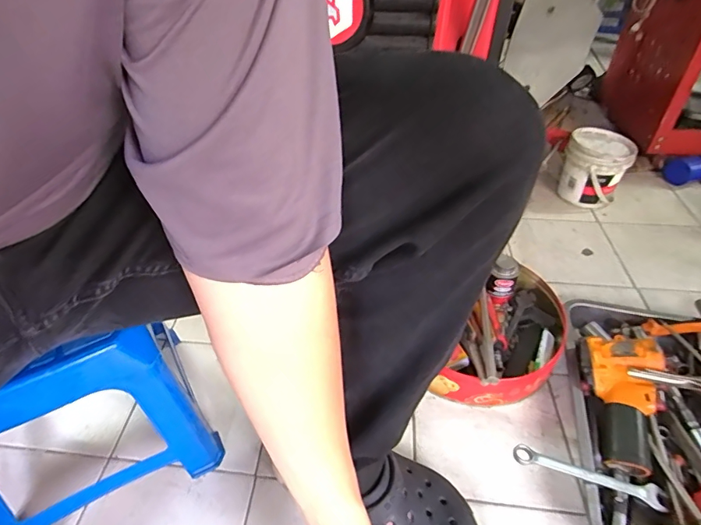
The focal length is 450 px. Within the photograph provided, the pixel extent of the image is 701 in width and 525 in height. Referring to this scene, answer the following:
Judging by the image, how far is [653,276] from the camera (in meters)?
0.85

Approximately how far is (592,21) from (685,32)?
35.7 centimetres

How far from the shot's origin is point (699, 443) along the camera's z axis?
58.2cm

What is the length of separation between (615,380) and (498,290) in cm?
20.9

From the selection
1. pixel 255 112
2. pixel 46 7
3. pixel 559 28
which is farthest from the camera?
pixel 559 28

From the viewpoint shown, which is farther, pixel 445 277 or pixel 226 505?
pixel 226 505

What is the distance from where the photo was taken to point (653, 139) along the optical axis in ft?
3.51

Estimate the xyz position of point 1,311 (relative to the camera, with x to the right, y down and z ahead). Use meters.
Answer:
(-0.227, 0.032, 0.279)

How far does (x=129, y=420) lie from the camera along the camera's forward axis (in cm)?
59.2

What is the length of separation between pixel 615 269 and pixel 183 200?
876mm

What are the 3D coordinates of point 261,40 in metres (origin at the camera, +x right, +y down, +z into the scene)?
(-0.037, -0.093, 0.185)

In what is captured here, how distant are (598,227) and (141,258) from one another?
930 mm

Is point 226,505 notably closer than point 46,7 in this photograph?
No

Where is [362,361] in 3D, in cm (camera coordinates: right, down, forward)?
(0.8, 7.8, 35.3)

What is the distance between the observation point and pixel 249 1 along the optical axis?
0.17 m

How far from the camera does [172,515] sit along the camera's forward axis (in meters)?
0.53

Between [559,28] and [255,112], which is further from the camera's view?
[559,28]

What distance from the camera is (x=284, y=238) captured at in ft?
0.77

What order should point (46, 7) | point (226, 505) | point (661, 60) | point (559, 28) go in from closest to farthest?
point (46, 7) → point (226, 505) → point (559, 28) → point (661, 60)

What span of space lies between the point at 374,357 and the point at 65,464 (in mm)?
475

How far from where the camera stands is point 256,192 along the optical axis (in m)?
0.21

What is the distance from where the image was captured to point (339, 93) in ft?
0.85
